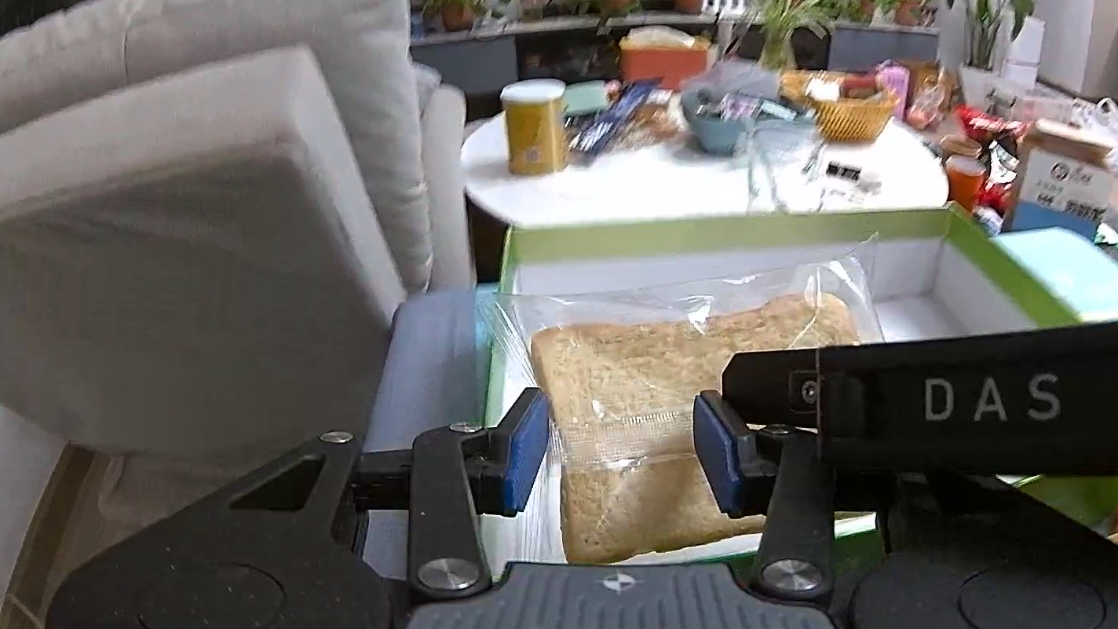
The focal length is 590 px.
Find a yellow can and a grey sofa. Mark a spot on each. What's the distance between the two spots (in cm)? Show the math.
Yellow can: at (533, 129), depth ≈ 76.0 cm
Grey sofa: at (188, 133), depth ≈ 23.1 cm
Difference across the image ≈ 15.3 cm
Depth difference = 76.0 − 23.1 = 52.9 cm
Distance = √(difference across the image² + depth difference²) = √(15.3² + 52.9²) = 55.1 cm
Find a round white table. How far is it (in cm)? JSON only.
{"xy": [659, 188], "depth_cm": 75.3}
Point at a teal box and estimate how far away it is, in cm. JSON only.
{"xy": [1075, 274], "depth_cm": 37.4}
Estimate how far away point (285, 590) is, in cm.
5.1
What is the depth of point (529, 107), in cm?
74.4
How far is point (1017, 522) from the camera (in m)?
0.063
